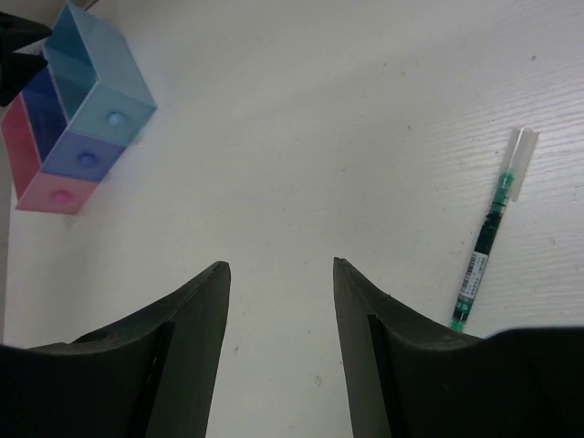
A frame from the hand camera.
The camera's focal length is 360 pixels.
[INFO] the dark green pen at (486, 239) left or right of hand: right
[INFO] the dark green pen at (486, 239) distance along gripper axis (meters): 0.06
